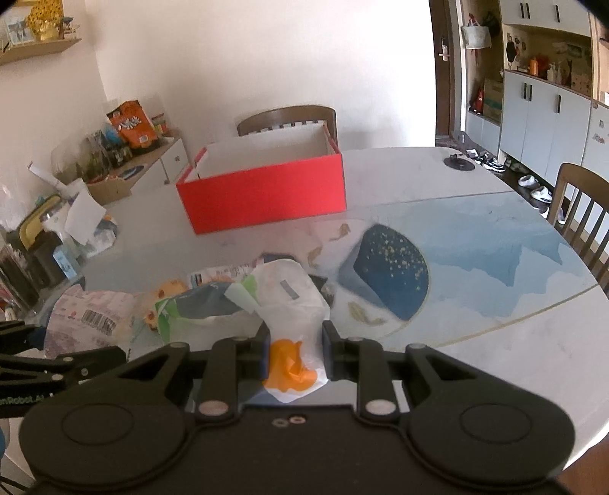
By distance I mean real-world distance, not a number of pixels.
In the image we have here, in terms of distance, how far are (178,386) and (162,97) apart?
143.2 centimetres

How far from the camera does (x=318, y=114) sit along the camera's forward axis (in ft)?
3.802

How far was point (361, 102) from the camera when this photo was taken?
3.882 ft

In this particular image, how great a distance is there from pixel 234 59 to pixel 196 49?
0.610 feet

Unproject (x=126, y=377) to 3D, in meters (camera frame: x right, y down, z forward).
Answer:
(-0.050, 0.034, 0.067)

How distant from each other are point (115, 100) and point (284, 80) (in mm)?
855

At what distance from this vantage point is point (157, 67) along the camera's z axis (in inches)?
38.28

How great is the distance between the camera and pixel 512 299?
11.31 inches

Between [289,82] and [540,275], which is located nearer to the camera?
[540,275]

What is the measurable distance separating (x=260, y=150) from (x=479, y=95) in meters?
2.774

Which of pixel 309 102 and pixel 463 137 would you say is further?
pixel 463 137

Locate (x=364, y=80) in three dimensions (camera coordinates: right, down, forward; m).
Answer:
(0.310, -0.842, 1.108)

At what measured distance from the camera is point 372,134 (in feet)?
4.234

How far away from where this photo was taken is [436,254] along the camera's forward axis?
37.4 centimetres

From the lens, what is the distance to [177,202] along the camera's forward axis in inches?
25.05

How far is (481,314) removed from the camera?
284 millimetres

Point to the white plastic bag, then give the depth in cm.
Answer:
[293, 301], 13.6 cm

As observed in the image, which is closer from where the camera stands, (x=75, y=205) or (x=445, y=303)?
(x=445, y=303)
